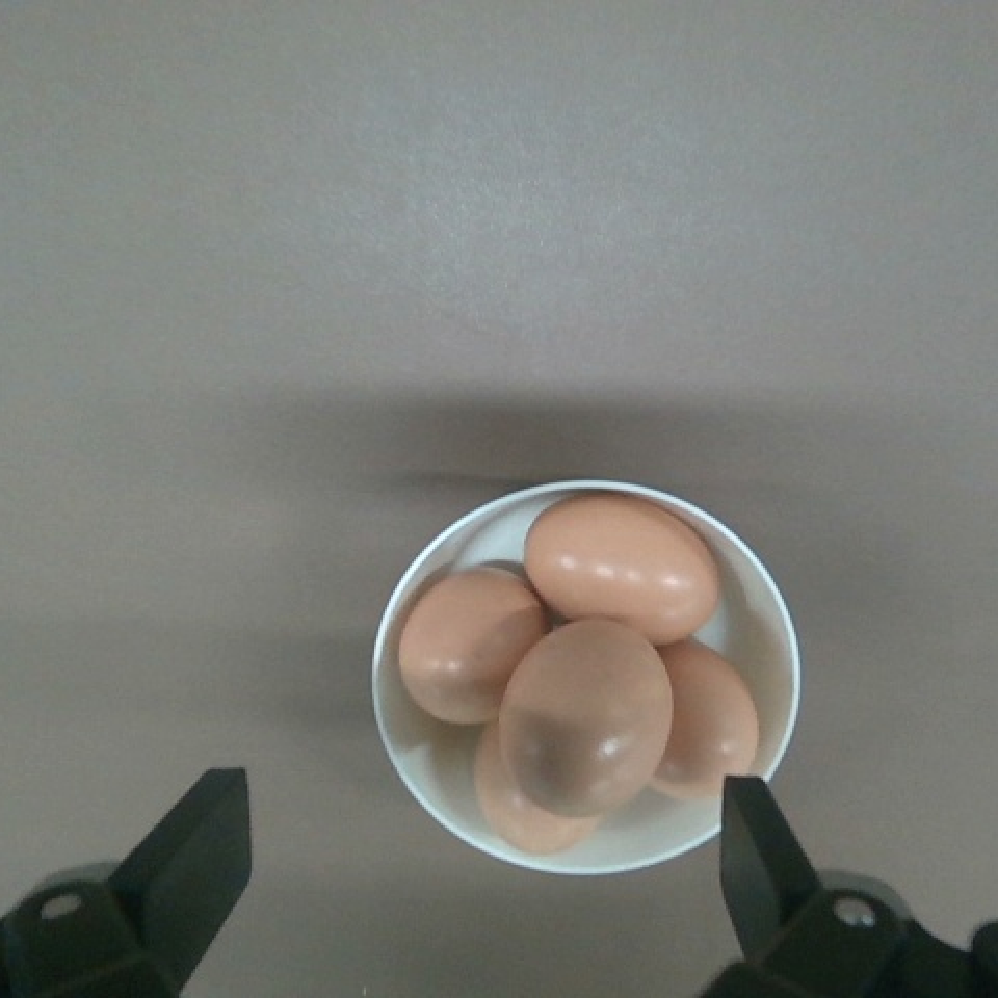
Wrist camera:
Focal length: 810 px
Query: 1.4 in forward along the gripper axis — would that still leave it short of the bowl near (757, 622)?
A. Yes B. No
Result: A
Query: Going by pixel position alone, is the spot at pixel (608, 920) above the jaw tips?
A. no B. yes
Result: A
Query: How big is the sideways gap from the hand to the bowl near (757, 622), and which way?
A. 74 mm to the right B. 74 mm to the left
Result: A
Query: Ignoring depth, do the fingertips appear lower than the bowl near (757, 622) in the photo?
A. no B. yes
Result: B
